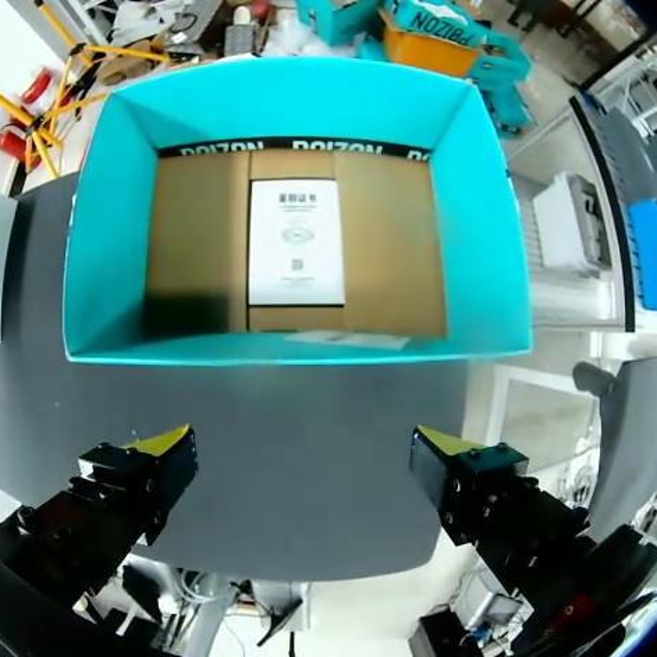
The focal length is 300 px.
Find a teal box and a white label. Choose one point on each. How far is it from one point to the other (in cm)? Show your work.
Teal box: at (337, 98), depth ≈ 24.5 cm
White label: at (297, 270), depth ≈ 34.7 cm
Offset across the image ≈ 18.6 cm
Depth offset = 34.7 - 24.5 = 10.2 cm
Total distance = sqrt(offset across the image^2 + depth offset^2) = sqrt(18.6^2 + 10.2^2) = 21.2 cm
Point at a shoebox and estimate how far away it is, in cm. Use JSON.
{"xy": [330, 223], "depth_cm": 34.6}
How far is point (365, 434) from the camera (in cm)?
35.1
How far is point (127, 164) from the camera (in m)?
0.26
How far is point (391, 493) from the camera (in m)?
0.35
